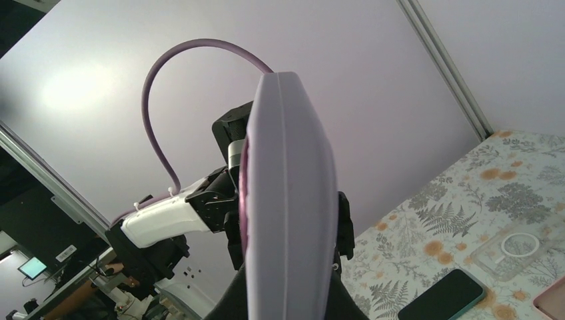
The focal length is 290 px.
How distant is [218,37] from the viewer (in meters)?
0.71

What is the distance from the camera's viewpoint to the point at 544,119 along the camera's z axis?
63.6 cm

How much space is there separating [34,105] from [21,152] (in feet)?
0.41

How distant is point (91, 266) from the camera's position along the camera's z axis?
0.89 m

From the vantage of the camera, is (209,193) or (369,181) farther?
(369,181)

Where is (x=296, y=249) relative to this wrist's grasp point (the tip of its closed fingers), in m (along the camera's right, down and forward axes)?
(0.001, -0.015, -0.034)

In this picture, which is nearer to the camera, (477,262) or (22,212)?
(477,262)

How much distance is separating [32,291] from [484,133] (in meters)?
4.28

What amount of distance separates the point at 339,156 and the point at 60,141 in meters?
0.74

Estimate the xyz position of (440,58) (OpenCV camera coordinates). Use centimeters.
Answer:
(42.4, -28.2, 76.7)

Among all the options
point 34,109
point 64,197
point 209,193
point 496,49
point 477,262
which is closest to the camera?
point 209,193

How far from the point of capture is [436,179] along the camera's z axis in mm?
787

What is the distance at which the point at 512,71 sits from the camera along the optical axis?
24.60 inches

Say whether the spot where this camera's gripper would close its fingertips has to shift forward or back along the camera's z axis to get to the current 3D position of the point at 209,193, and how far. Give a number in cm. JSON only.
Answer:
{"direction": "forward", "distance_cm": 23.3}

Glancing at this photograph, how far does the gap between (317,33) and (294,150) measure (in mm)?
752

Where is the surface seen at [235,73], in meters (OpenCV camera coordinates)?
(-0.123, -0.229, 0.731)

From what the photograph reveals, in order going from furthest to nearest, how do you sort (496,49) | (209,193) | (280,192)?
(496,49) > (209,193) > (280,192)

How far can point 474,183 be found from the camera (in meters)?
0.69

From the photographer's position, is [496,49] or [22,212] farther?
[22,212]

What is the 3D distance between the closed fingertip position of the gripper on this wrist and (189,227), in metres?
0.32

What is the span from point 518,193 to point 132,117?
0.91m

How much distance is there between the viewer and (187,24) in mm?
699

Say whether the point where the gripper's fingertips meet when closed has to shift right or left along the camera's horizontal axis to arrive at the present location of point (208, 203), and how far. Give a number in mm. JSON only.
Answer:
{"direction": "left", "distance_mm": 90}

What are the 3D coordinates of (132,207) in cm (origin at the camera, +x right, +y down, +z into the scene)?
(-41.8, 12.5, 78.8)

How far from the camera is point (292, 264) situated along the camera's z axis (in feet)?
0.20

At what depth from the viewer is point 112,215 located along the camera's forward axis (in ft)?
2.59

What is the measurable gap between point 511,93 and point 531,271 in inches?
16.58
